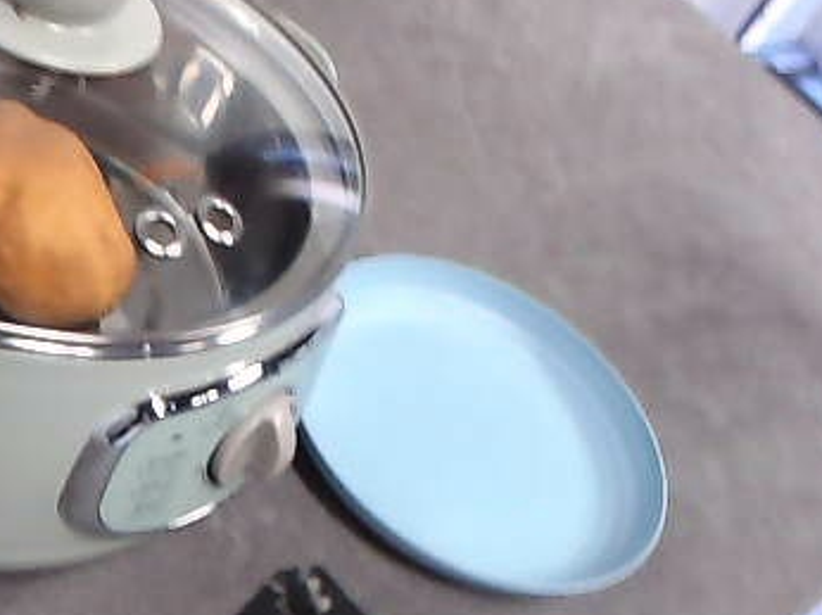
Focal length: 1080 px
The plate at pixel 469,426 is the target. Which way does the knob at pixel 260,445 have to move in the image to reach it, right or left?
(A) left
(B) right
(B) right
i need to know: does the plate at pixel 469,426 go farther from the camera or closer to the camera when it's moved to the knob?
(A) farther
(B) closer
(B) closer
